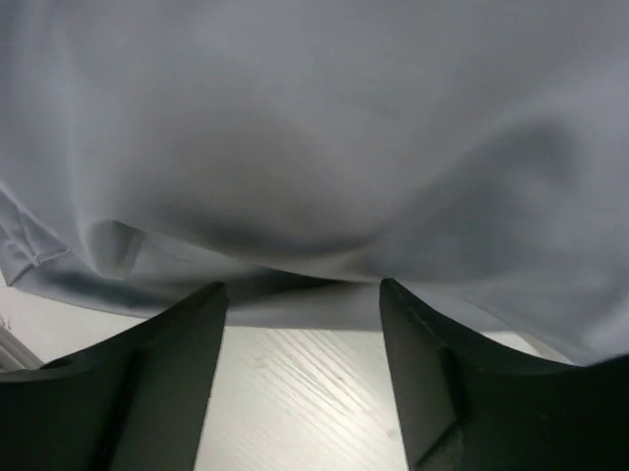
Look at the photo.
Which is at a greater distance from the camera, the spot at pixel <306, 17> or the spot at pixel <518, 269>? Use a full sentence. For the spot at pixel <306, 17> versus the spot at pixel <518, 269>, the deeper object is the spot at pixel <518, 269>.
Distance of the spot at pixel <428, 278> relative to the spot at pixel <125, 115>, in cm? Use a full sentence. The distance of the spot at pixel <125, 115> from the spot at pixel <428, 278> is about 13 centimetres.
Camera-wise, the spot at pixel <428, 278> or the spot at pixel <125, 115>, which is closer? Use a full sentence. Between the spot at pixel <428, 278> and the spot at pixel <125, 115>, the lens is nearest to the spot at pixel <125, 115>.
Does the spot at pixel <34, 234> appear closer to the camera than the spot at pixel <327, 122> in this picture? No
Distance from camera to the spot at pixel <610, 179>: does it exceed 5.2 centimetres? Yes
Distance of the spot at pixel <306, 17> relative to the spot at pixel <327, 122>, in cm? Use a full sentence. The 3D distance between the spot at pixel <327, 122> and the spot at pixel <306, 17> comes to 3 centimetres.
